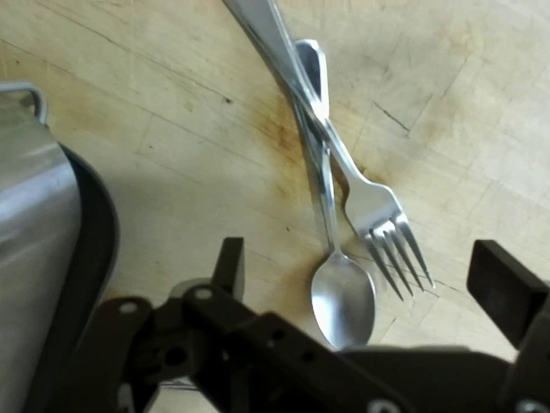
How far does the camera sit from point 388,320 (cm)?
Approximately 24.6 cm.
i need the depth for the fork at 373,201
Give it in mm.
Looks like 221 mm.
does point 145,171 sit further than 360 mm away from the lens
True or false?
false
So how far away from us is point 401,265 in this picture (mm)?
Maybe 235 mm.
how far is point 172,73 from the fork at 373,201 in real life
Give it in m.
Roughly 0.120 m in a straight line.
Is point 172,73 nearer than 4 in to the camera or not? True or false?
false
